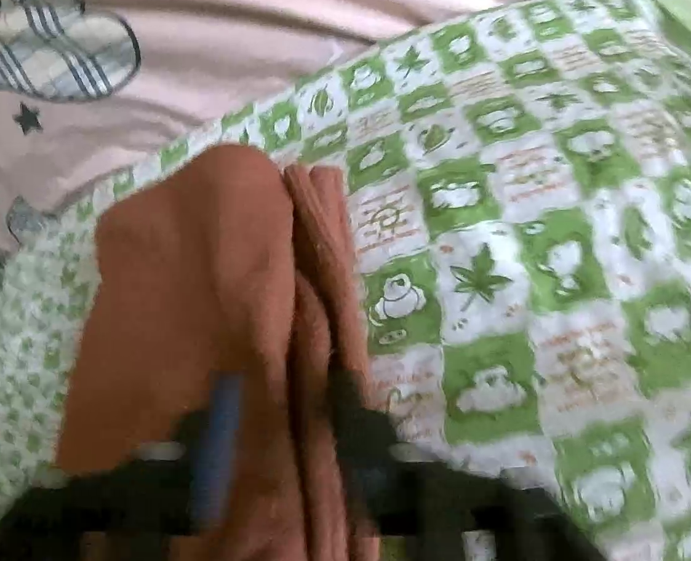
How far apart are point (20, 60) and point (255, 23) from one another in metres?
0.261

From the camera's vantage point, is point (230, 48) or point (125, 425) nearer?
point (125, 425)

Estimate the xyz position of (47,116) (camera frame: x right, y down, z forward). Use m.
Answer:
(-0.323, -0.189, 0.296)

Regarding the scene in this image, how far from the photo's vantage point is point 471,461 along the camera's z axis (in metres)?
0.130

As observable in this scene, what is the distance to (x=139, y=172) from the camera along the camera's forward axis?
362 mm

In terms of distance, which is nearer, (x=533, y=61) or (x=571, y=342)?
(x=571, y=342)

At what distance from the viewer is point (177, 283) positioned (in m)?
0.195

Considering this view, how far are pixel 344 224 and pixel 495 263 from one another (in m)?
0.076

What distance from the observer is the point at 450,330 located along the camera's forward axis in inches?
6.37

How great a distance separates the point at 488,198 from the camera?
0.177 m

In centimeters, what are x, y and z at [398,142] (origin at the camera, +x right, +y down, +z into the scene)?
(3.5, -8.5, 22.4)

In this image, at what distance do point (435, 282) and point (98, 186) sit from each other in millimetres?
423

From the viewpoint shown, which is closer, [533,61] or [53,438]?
[533,61]

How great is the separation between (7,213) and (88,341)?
40.8 cm

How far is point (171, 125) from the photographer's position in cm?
34.9

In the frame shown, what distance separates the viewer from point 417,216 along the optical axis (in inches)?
7.48

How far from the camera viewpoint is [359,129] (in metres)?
0.252

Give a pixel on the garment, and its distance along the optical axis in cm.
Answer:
(227, 260), 16.4 cm
